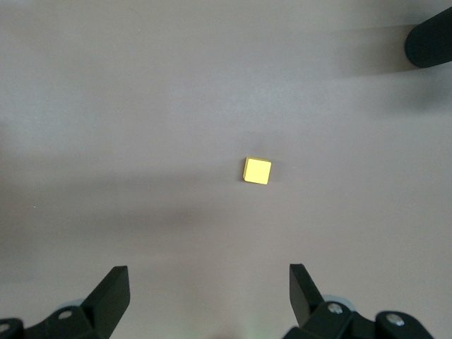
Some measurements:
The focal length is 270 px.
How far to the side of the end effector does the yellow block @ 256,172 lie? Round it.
Right 8 cm
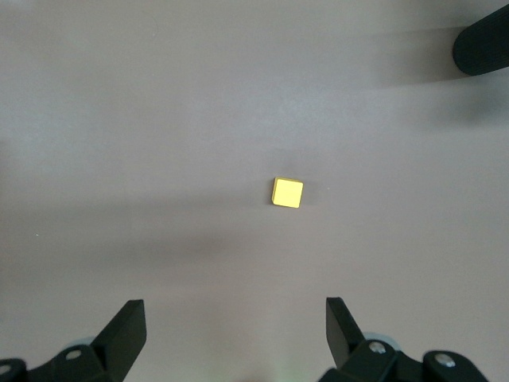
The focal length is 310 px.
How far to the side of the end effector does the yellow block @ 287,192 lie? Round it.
Right 7 cm
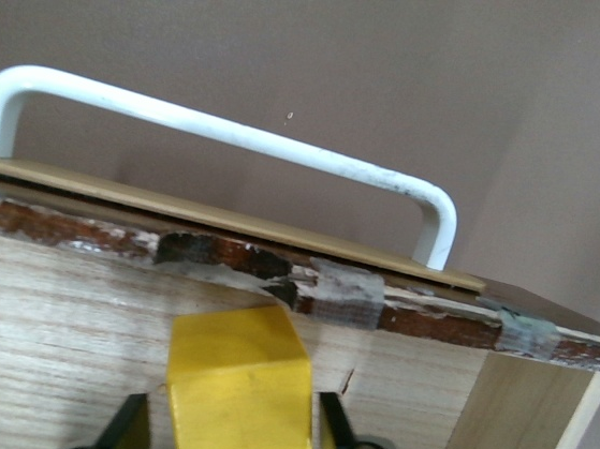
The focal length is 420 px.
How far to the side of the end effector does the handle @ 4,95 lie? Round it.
Left 6 cm
